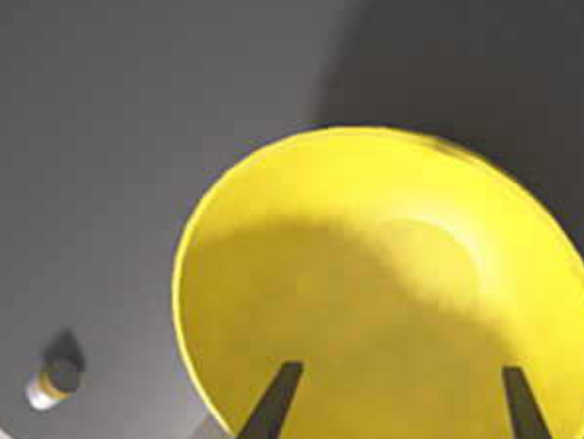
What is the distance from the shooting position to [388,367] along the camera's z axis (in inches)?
10.90

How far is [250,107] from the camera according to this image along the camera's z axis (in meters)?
0.276

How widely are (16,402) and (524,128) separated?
577mm

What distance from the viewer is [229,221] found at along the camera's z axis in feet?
0.761

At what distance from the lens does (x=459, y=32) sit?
0.219 metres

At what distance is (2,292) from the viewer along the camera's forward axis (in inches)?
17.59

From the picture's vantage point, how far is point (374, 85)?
24.4 centimetres

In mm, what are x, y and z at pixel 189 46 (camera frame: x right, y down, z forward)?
(-62, -98, 282)

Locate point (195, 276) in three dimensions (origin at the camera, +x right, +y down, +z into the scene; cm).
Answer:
(-4.5, 2.5, 23.3)

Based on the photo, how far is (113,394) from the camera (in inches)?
16.31

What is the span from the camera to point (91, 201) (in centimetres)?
35.1

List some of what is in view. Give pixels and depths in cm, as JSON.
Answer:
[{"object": "battery", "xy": [54, 382], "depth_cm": 39.9}, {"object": "bowl", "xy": [388, 317], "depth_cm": 27.3}]
